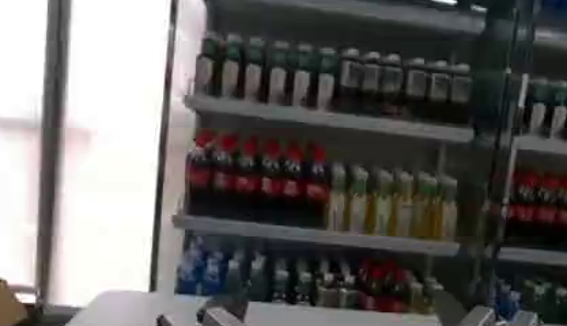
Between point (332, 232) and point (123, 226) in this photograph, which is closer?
point (332, 232)

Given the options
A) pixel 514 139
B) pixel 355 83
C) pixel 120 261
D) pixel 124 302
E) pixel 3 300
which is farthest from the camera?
pixel 120 261

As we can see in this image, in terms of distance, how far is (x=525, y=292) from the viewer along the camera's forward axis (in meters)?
1.414

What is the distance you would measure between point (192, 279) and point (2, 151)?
3.891ft

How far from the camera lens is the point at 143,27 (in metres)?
1.960

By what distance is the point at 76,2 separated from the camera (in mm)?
1956

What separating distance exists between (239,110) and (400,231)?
61.8 cm

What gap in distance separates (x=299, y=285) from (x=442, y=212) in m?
0.504

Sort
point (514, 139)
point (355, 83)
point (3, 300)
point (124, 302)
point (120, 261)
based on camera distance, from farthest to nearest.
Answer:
1. point (120, 261)
2. point (3, 300)
3. point (355, 83)
4. point (514, 139)
5. point (124, 302)

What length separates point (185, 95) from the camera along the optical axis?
137.4 centimetres

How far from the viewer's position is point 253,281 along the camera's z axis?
1363mm

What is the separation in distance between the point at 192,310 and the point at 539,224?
4.158ft

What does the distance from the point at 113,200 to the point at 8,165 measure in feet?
1.535

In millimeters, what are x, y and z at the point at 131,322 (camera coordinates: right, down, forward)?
(-176, 186, 524)

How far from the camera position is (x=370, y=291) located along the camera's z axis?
1.375m

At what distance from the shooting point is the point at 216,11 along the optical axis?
5.256 feet

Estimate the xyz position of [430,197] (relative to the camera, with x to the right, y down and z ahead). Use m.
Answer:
(0.465, 0.110, 1.386)

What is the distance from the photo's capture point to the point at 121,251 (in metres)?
2.005

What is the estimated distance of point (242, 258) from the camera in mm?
1426

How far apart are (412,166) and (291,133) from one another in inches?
19.28

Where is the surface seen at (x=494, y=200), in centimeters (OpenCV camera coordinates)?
(61.4, 10.8, 125.8)

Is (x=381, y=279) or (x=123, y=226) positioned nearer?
(x=381, y=279)

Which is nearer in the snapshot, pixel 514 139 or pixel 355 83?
pixel 514 139
